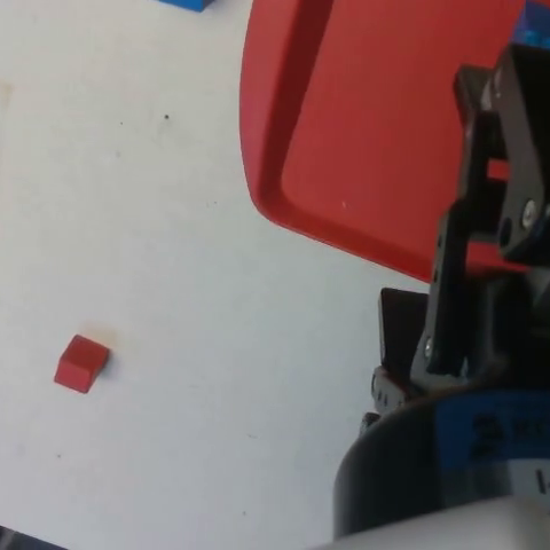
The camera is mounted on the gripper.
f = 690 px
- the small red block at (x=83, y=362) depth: 55.1cm
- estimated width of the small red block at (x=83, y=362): 3.1cm
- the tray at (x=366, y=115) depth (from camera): 41.1cm
